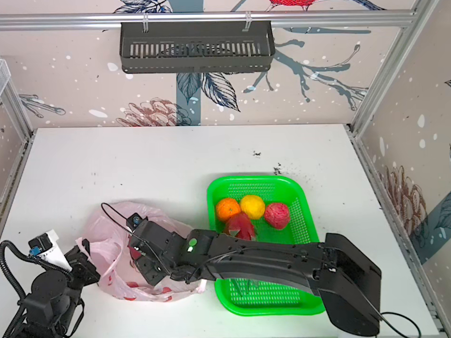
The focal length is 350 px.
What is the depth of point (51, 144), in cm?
125.0
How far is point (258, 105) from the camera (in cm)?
123.5
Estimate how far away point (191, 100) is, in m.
1.22
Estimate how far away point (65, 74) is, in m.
1.12
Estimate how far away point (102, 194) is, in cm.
105.1
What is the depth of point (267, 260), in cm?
52.0
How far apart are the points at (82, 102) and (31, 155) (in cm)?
25.2
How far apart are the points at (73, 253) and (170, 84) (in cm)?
67.0
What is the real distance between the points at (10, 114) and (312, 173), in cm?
104.1
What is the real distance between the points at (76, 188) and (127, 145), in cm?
25.0
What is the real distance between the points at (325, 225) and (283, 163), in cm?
24.8
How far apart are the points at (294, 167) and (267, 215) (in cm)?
25.3
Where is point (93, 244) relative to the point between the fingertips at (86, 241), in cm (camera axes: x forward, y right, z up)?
0.5, 1.4, -0.8
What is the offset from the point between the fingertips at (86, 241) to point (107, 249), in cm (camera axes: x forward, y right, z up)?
0.8, 4.7, -2.0
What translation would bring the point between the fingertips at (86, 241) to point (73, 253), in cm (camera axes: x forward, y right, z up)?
-7.7, -0.8, -0.7
